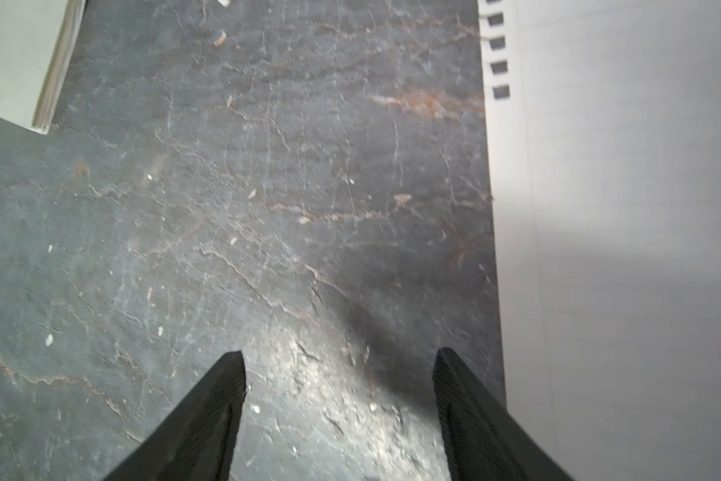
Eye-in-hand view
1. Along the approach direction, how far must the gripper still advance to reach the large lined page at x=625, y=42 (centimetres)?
approx. 5.6 centimetres
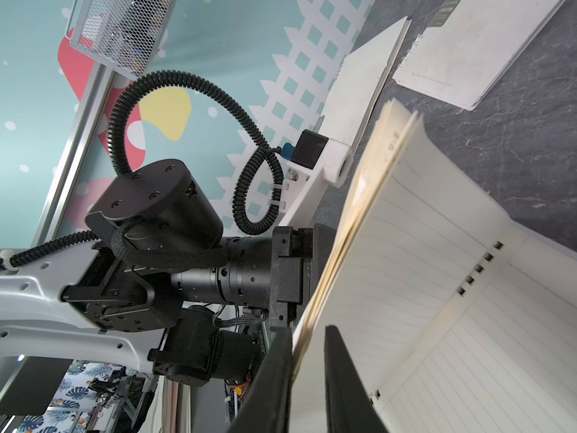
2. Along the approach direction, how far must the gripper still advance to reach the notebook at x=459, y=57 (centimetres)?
approx. 22.2 centimetres
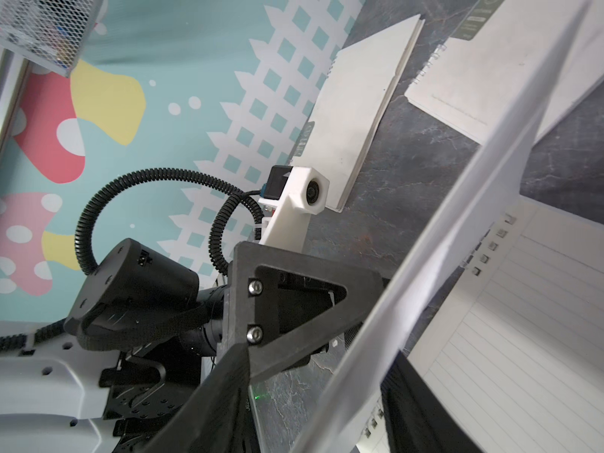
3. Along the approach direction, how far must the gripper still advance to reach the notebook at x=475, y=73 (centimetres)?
approx. 21.6 centimetres
